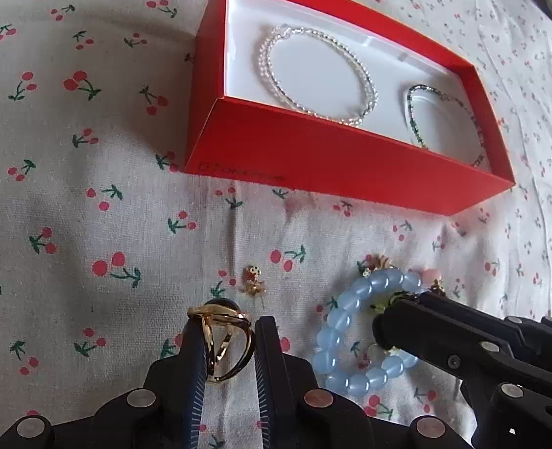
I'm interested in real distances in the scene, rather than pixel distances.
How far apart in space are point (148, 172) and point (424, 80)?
17.6cm

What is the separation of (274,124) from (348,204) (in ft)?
0.254

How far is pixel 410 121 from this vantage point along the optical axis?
0.607 ft

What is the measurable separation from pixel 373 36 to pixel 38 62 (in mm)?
185

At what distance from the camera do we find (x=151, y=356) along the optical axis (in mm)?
130

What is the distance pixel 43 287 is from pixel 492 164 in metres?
0.248

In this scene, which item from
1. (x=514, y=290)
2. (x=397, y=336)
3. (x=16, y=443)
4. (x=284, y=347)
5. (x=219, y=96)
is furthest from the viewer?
(x=514, y=290)

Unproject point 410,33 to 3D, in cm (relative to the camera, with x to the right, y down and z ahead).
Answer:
(8.5, -11.5, 18.6)

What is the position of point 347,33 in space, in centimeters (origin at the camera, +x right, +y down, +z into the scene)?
(4.3, -10.7, 18.0)

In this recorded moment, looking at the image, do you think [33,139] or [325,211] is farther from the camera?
[325,211]

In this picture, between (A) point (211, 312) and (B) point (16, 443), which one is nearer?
(B) point (16, 443)

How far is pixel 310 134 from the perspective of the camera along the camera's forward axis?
133mm

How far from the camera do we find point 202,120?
0.434 ft

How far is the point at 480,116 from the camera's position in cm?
20.4

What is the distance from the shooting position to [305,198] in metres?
0.179

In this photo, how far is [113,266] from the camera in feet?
0.430

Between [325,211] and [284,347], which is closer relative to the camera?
[284,347]

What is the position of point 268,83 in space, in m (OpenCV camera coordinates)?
(-0.002, -0.062, 0.150)

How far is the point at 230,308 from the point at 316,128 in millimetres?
72

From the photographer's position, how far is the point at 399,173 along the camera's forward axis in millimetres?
166

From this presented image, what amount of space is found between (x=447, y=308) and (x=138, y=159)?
14.8 cm

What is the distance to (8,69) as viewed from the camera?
0.128m

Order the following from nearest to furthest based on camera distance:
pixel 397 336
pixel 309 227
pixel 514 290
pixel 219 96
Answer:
pixel 219 96 → pixel 397 336 → pixel 309 227 → pixel 514 290
